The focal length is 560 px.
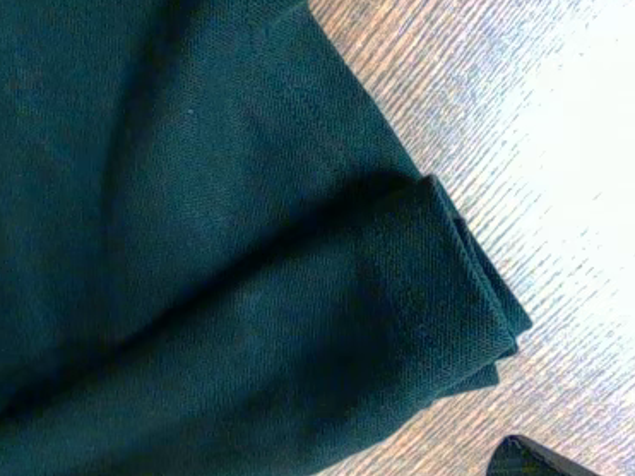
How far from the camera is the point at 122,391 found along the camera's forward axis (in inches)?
7.18

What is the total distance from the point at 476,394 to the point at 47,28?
177 millimetres

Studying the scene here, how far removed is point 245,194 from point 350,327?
5.3cm

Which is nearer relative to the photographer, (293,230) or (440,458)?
(293,230)

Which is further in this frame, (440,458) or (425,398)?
(440,458)

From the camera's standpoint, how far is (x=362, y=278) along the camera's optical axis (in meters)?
0.17

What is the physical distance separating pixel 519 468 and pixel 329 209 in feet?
0.32

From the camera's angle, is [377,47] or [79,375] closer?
[377,47]

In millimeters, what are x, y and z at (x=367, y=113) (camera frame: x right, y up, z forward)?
(14, 36, 166)

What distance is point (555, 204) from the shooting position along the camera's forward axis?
0.18 m

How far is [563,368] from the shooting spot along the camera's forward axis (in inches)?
7.44

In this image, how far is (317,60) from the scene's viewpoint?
0.16m

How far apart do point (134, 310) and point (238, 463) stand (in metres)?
0.07

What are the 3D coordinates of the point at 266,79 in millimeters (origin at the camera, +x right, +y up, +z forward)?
(-15, 46, 163)

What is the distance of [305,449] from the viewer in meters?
0.18

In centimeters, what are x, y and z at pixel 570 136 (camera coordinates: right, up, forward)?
(7.1, 2.9, 17.1)

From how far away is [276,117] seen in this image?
0.17 m

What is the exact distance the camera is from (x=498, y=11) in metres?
0.16

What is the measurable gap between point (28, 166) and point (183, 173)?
51 millimetres

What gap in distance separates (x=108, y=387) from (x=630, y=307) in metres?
0.17

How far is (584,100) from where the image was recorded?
16.9cm
